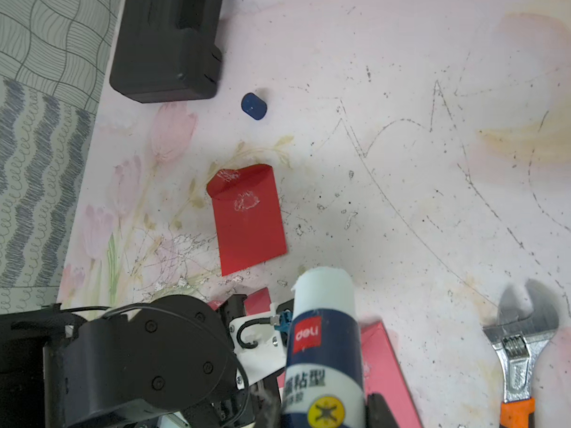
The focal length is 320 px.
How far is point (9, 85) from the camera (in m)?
0.56
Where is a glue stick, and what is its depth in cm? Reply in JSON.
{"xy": [322, 421], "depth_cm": 8.0}
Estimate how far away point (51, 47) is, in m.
0.60
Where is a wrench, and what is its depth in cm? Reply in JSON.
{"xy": [519, 335], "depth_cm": 25.9}
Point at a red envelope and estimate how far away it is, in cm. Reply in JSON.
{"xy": [240, 189], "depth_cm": 43.3}
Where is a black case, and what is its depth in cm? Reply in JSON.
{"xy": [168, 56], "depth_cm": 43.8}
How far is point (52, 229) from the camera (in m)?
0.65
